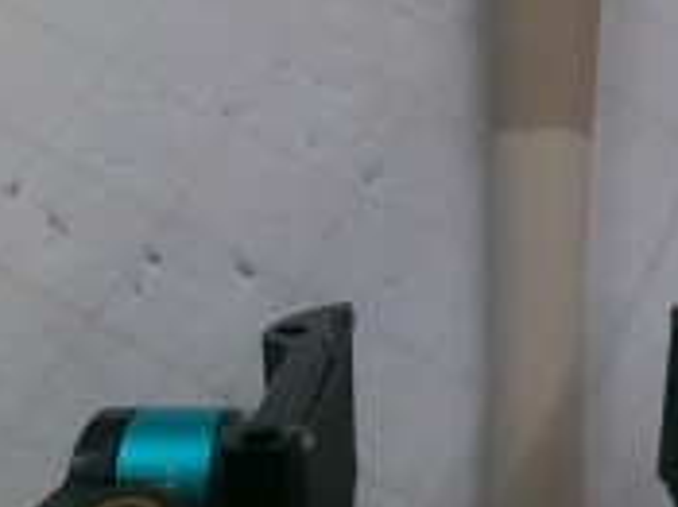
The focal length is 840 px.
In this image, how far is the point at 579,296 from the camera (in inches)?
5.18

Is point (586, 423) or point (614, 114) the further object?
point (614, 114)

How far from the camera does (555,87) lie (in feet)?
0.48

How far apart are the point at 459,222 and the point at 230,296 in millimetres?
38

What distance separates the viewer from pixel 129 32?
0.15m

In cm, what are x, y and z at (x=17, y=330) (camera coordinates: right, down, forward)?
(-4.8, 1.2, 13.1)

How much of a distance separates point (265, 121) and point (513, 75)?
4.3cm

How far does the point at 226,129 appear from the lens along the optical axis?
0.14 m

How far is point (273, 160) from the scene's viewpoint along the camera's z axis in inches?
5.61

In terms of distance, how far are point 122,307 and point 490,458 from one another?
0.06 metres

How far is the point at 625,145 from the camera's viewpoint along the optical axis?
14.3 cm

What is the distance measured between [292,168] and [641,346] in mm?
63

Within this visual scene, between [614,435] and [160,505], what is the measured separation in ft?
0.26

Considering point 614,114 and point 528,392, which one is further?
point 614,114

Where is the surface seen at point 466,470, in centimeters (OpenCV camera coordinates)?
(1.9, 3.2, 12.2)

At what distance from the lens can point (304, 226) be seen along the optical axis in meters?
0.14

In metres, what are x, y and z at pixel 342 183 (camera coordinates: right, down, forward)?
(0.001, -0.011, 0.141)

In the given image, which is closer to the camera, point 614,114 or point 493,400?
point 493,400

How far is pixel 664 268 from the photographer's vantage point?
13.4cm

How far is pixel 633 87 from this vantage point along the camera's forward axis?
148 millimetres
